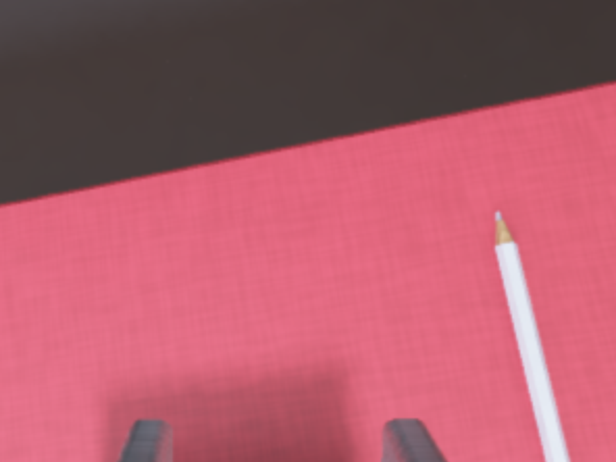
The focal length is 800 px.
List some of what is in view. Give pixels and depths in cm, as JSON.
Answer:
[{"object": "pencil", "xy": [546, 415], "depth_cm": 28.4}]

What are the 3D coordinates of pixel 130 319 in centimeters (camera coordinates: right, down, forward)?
(-7.0, 3.5, 31.0)

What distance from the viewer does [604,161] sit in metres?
0.31

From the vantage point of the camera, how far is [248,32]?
704 mm

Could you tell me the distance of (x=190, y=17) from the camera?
0.66 meters

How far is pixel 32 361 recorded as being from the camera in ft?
1.02

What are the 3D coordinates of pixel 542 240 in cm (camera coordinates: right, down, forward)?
(8.6, 0.3, 30.3)

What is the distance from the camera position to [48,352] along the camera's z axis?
1.018 ft

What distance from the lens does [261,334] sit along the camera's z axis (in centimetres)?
30.5

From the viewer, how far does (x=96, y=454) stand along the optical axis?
0.987ft

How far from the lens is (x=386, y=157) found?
1.031 feet
